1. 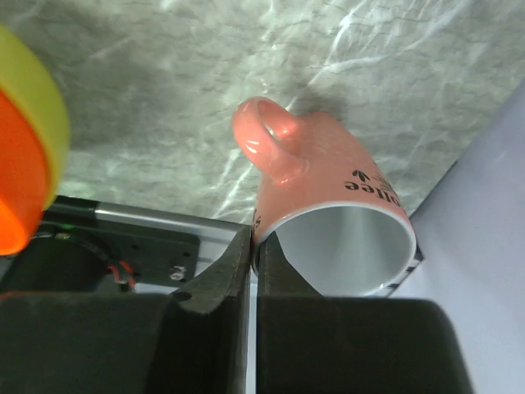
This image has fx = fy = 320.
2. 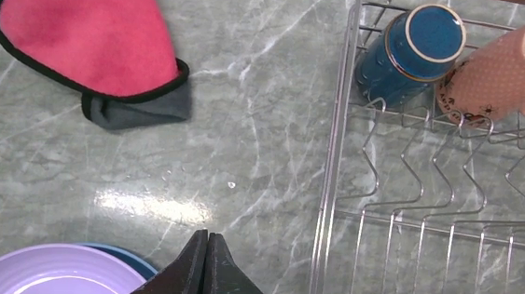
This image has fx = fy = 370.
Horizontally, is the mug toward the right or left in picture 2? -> Right
